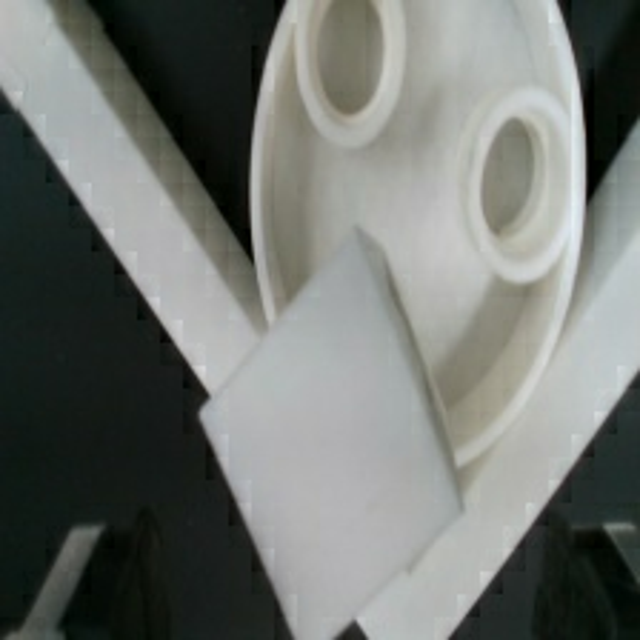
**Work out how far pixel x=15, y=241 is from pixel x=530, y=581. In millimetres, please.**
Looks like 220mm.

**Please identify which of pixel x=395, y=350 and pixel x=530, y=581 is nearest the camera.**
Pixel x=395, y=350 is closer to the camera.

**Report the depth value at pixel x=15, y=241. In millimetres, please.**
It's about 174mm away.

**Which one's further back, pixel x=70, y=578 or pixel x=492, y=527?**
Pixel x=492, y=527 sits farther back.

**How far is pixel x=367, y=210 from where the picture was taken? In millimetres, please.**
Its depth is about 161mm.

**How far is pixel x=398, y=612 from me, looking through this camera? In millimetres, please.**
Looks like 161mm.

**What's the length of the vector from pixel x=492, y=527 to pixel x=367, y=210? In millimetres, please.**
75mm

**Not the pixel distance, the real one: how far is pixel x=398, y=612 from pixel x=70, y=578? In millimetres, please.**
Around 118mm, point to point.

